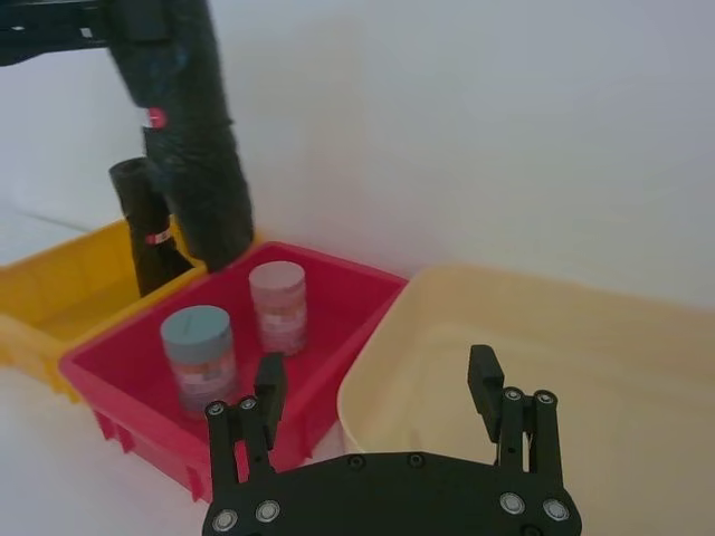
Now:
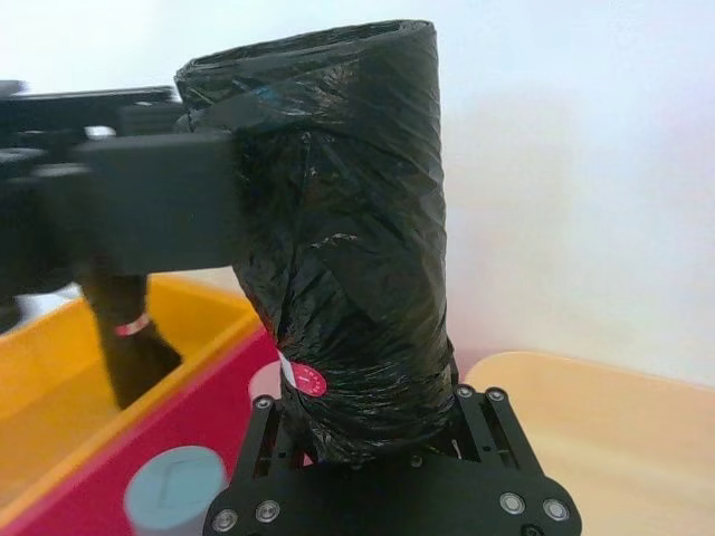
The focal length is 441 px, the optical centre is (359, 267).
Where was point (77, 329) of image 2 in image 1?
[110, 248]
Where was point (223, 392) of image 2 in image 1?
[228, 289]
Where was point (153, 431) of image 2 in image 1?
[176, 304]
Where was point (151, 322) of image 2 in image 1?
[172, 237]
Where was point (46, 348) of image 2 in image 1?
[86, 260]
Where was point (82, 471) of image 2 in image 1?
[127, 321]
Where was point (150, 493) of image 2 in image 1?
[177, 327]
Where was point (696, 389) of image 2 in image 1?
[582, 286]
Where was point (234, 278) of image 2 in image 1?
hidden
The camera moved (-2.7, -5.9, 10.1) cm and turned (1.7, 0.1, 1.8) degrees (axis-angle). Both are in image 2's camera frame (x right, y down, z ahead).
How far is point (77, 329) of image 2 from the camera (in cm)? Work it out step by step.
Same point in image 1: (110, 248)
Lens distortion: small
Without the rotation = (110, 248) rotated by (-1.7, -0.1, -1.8) degrees = (109, 269)
Disparity in y = 269 - 329 = -60 px
Pixels from centre = 269 - 267 = 2 px
Depth = (focal length · move down - pixels from centre · move ahead) / disparity = (441 · (-5.9) - 2 · 10.1) / (-60) = (-2601.9 - 20.2) / (-60) = -2622.1 / (-60) = 43.7 cm
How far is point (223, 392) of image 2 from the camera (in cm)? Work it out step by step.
Same point in image 1: (228, 289)
Lens distortion: small
Without the rotation = (228, 289) rotated by (-1.7, -0.1, -1.8) degrees = (228, 306)
Disparity in y = 306 - 392 = -86 px
Pixels from centre = 306 - 267 = 39 px
Depth = (focal length · move down - pixels from centre · move ahead) / disparity = (441 · (-5.9) - 39 · 10.1) / (-86) = (-2601.9 - 393.9) / (-86) = -2995.8 / (-86) = 34.8 cm
